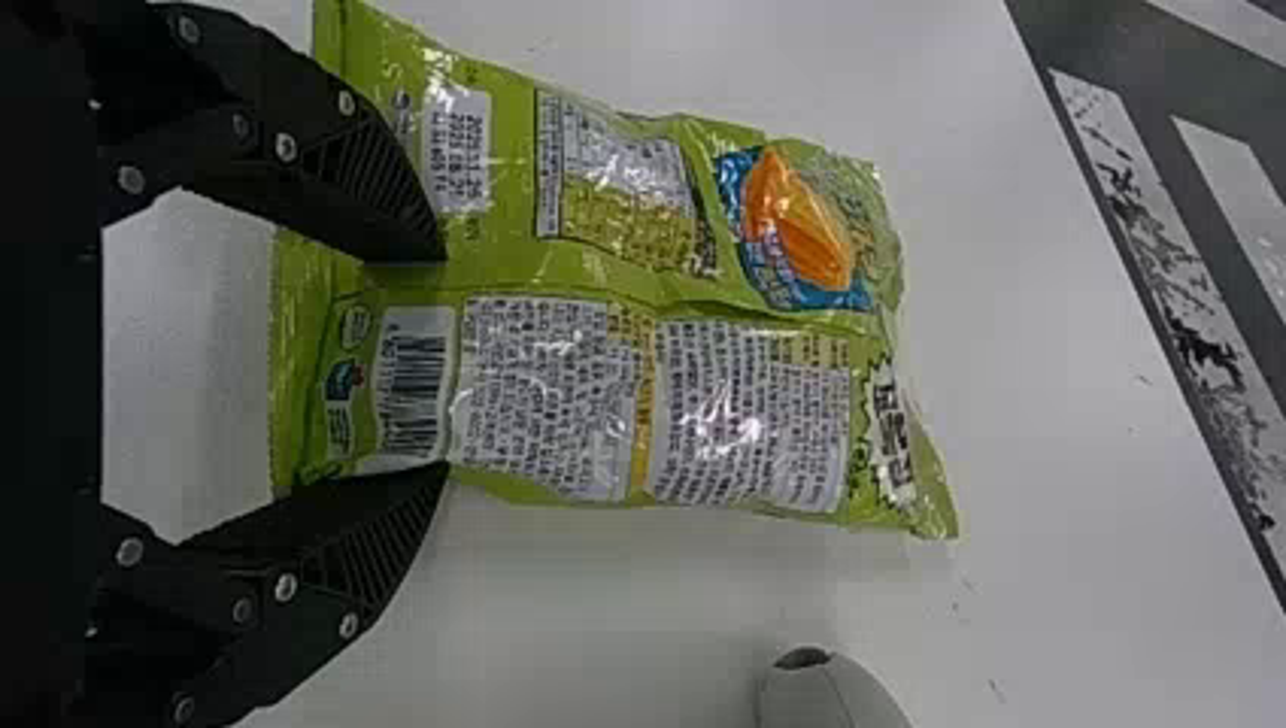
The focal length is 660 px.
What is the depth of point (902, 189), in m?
0.36
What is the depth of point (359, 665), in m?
0.17
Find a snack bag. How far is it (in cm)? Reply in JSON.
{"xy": [635, 356], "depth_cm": 18.8}
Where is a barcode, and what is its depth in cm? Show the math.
Pixel: (414, 362)
Opposite edges: (405, 452), (414, 337)
Apparent size = sqrt((414 - 405)^2 + (452 - 337)^2) = 115 px
True size ≈ 3.0 cm
Depth = focal length * true size / apparent size = 660 * 3.0 / 115 = 17.2 cm
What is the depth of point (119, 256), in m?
0.19
